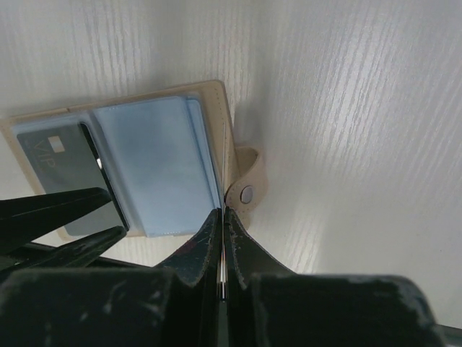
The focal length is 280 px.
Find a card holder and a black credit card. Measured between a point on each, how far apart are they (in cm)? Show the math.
Card holder: pixel (162, 144), depth ~ 17.6 cm
Black credit card: pixel (61, 153), depth ~ 19.1 cm
Gap across the image ~ 7.3 cm
Depth gap = 19.1 - 17.6 = 1.5 cm
Straight-line distance = sqrt(gap across the image**2 + depth gap**2) = sqrt(7.3**2 + 1.5**2) = 7.5 cm
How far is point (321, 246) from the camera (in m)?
0.198
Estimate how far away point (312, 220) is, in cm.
18.9
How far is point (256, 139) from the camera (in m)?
0.170
